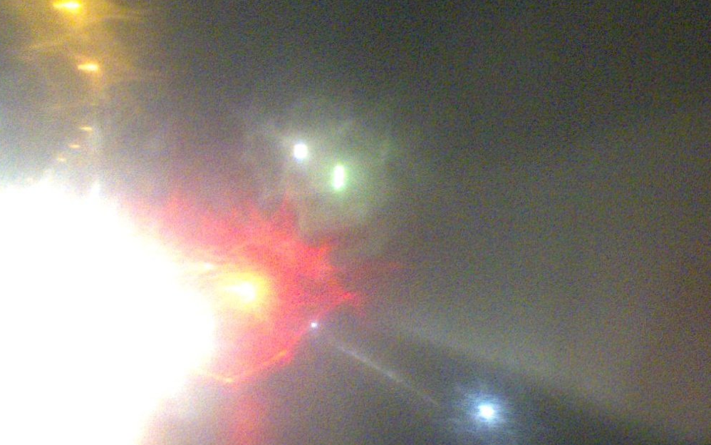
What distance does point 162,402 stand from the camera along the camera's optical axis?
2880 cm

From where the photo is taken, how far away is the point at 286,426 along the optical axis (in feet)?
95.1

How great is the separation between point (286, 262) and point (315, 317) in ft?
2.40

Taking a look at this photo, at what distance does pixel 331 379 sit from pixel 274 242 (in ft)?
5.72

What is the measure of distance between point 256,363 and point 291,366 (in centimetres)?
41

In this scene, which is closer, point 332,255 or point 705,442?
point 705,442

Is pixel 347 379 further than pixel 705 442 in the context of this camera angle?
Yes

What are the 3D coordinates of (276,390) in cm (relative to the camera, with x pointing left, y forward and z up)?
(94, 2894, -198)

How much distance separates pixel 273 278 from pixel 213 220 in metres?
1.00

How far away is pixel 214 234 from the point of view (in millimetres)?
28922

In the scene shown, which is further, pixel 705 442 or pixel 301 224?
pixel 301 224

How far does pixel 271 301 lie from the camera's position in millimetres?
28784

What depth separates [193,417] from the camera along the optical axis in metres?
28.9

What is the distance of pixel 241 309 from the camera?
2887cm

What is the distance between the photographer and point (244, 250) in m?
28.9

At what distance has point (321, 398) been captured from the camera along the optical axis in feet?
94.8

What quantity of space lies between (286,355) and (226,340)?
29.1 inches

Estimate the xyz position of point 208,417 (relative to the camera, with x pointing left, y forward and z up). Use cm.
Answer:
(174, 2886, -229)

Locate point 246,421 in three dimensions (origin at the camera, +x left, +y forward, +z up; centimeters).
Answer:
(129, 2876, -234)

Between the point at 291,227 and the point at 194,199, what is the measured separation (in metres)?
1.20

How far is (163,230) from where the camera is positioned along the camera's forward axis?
28.9 m
